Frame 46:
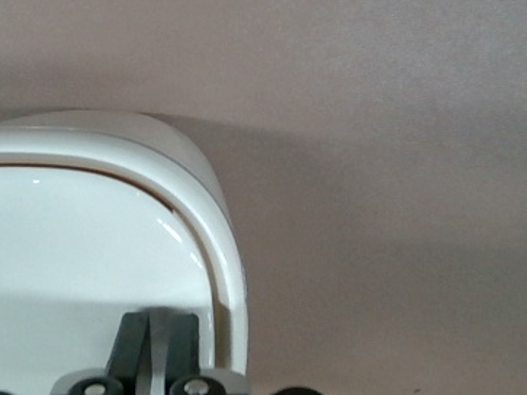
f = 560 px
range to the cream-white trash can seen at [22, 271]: 15 cm
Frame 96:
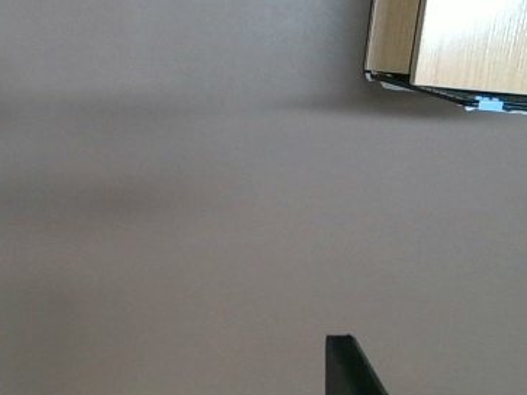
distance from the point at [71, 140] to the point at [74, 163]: 3 cm
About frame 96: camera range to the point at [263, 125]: 61 cm
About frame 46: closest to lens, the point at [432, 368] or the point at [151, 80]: the point at [151, 80]
